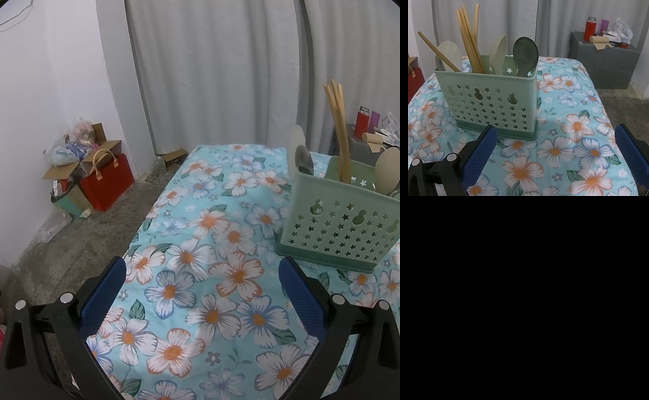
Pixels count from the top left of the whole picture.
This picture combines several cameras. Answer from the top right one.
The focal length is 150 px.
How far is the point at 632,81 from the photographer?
1.130 metres

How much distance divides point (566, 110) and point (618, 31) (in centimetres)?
107.8

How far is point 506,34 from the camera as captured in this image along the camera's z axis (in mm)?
1111

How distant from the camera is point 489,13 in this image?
100.5 cm

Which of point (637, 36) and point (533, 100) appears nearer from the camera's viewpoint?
point (533, 100)

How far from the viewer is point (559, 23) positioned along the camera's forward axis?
0.984 m

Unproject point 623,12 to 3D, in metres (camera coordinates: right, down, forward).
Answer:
(0.795, -0.748, 0.910)

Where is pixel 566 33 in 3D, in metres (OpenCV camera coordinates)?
(0.298, -0.526, 1.090)

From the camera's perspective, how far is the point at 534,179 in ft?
0.678

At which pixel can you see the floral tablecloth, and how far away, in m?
(571, 143), 0.248 m

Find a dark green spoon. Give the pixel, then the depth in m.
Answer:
[525, 55], 0.207 m

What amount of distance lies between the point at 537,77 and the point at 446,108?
0.819 ft

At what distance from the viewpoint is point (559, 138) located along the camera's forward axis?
260 millimetres

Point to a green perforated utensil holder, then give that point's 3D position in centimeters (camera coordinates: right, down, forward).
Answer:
[491,100], at (-5.9, 0.5, 22.6)

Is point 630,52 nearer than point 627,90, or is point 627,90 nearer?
point 630,52

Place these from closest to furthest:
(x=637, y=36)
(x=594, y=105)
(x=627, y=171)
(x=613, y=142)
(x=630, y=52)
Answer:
(x=627, y=171)
(x=613, y=142)
(x=594, y=105)
(x=630, y=52)
(x=637, y=36)

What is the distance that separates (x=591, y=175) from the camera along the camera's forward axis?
0.198 m

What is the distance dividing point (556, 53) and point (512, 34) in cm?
40.1

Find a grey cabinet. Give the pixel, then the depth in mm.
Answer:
(605, 63), 946 mm

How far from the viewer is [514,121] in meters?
0.251

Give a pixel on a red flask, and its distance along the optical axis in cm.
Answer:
(590,28), 88.8 cm

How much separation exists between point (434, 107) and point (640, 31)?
158.8cm
